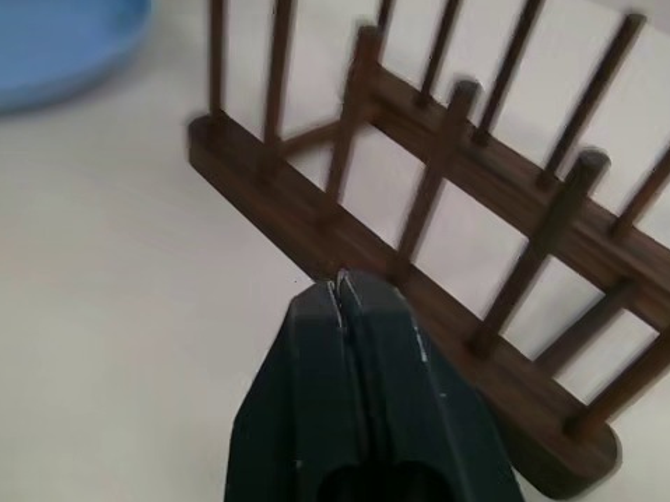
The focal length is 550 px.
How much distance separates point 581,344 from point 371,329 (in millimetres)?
166

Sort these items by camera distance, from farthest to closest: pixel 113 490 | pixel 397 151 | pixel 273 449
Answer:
pixel 397 151 > pixel 113 490 > pixel 273 449

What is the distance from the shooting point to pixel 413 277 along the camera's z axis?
0.199 metres

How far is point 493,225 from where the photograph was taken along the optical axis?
25.7 centimetres

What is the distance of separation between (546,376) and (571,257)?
0.081m

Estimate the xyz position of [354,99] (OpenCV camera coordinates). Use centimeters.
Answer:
(0.6, -5.0, 18.3)

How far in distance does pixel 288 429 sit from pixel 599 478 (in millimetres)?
139

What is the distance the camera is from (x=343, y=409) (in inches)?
2.49

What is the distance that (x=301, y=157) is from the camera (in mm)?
271

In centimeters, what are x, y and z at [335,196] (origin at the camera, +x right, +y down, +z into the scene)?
(0.0, -2.1, 21.0)

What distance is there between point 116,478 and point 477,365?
115mm

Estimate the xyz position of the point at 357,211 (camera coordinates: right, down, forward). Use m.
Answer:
(0.010, -0.017, 0.250)

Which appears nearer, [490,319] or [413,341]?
[413,341]

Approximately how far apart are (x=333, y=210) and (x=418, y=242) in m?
0.045

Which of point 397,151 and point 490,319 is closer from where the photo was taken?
point 490,319

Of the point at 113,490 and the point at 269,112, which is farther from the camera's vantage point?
the point at 269,112

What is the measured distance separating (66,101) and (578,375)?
26.4 cm

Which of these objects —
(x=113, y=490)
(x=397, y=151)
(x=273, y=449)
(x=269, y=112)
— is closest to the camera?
(x=273, y=449)

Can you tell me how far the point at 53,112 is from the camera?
0.858 feet

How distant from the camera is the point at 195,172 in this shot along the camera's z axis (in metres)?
0.252

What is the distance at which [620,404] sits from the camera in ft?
0.517

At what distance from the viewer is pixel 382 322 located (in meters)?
0.075

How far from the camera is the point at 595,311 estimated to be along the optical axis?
8.79 inches
